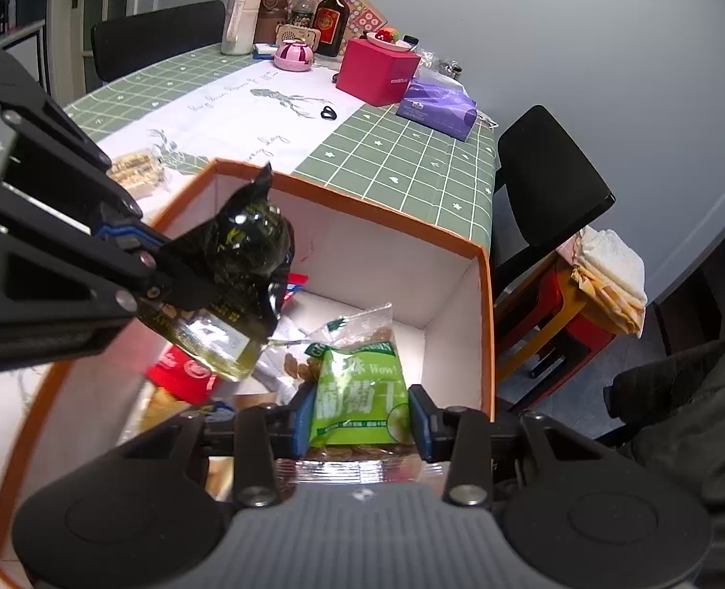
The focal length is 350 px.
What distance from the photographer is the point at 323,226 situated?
0.27m

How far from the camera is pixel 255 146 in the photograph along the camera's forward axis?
460mm

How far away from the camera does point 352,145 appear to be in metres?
0.53

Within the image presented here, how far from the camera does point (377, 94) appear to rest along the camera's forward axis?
2.108 ft

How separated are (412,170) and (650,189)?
872 mm

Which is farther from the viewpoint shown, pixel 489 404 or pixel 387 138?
pixel 387 138

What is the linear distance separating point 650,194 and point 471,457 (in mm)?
1205

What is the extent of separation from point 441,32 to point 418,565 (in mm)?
1044

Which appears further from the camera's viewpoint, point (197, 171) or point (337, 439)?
point (197, 171)

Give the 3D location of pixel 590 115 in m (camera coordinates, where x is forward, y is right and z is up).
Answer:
(0.759, 0.628, 0.500)

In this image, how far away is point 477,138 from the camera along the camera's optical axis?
2.326ft

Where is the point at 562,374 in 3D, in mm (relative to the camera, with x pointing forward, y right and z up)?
(963, 614, -241)

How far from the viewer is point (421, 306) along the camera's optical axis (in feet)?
1.02

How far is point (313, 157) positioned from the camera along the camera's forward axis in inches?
18.80

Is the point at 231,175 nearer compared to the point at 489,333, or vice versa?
the point at 489,333

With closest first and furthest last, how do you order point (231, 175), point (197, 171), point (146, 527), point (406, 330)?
point (146, 527)
point (231, 175)
point (406, 330)
point (197, 171)

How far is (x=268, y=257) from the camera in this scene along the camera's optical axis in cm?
15.4

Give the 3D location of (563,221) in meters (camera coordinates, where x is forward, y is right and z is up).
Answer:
(0.487, 0.310, 0.115)

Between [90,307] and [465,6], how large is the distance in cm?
102.0

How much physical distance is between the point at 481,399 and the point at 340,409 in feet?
0.31

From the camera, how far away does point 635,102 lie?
66.9 cm

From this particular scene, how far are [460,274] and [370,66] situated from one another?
21.72 inches

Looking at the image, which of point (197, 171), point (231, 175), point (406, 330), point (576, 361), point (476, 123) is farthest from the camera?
point (576, 361)
